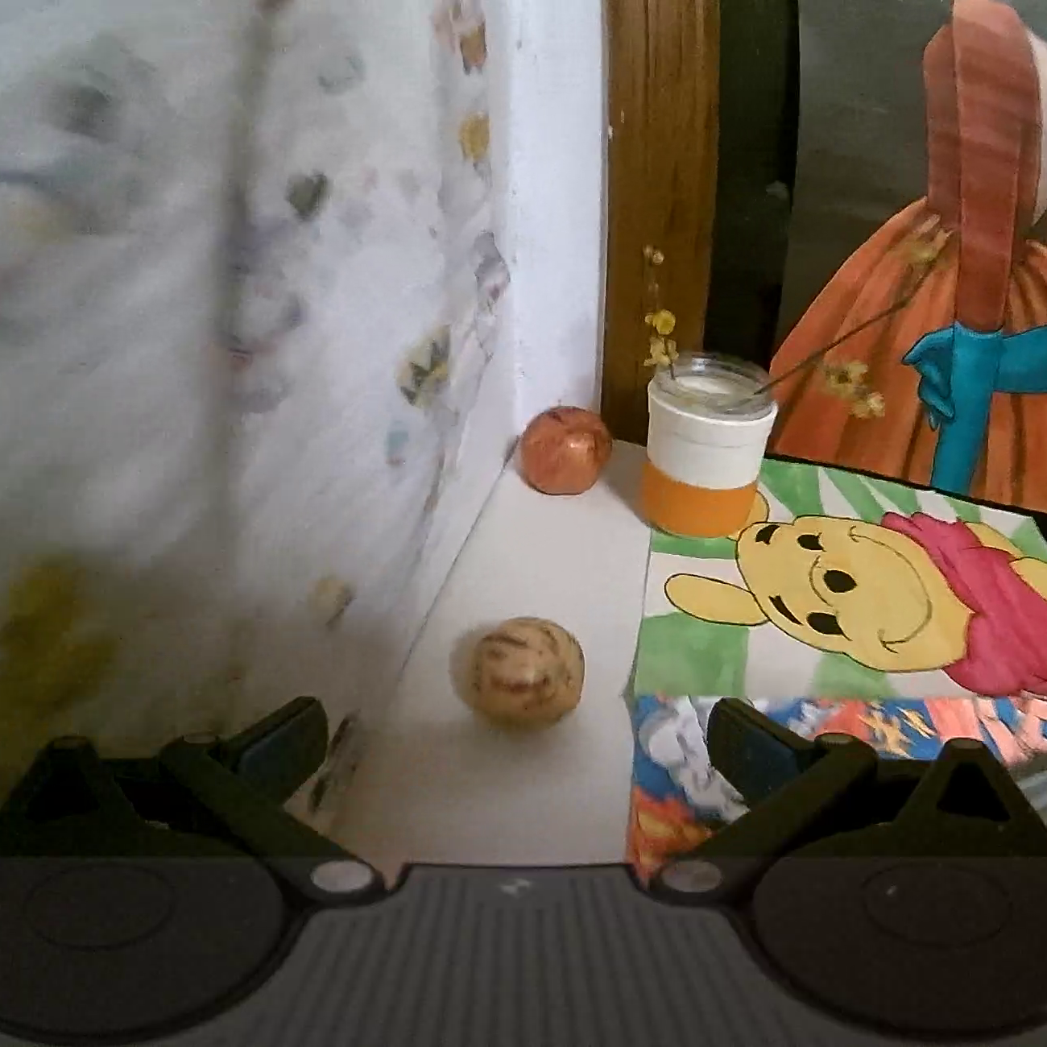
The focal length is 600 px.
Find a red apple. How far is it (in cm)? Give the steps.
Position in the image: (565, 448)
Edge pixels: (517, 448), (611, 454)
Size in the image = sqrt((611 - 517)^2 + (454 - 448)^2) = 94 px
True size ≈ 6.6 cm
Distance = focal length * true size / size in the image = 600 * 6.6 / 94 = 42.1 cm
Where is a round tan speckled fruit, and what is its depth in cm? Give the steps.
Position in the image: (528, 672)
Edge pixels: (521, 618), (521, 730)
Size in the image = 730 - 618 = 112 px
True size ≈ 5.0 cm
Distance = focal length * true size / size in the image = 600 * 5.0 / 112 = 26.8 cm
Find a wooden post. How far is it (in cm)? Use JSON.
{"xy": [661, 201], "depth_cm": 35.4}
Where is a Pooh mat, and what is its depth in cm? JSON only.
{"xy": [866, 596], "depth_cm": 34.1}
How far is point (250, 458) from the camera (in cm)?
13.1
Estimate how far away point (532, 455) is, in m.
0.41
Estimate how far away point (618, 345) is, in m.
0.42
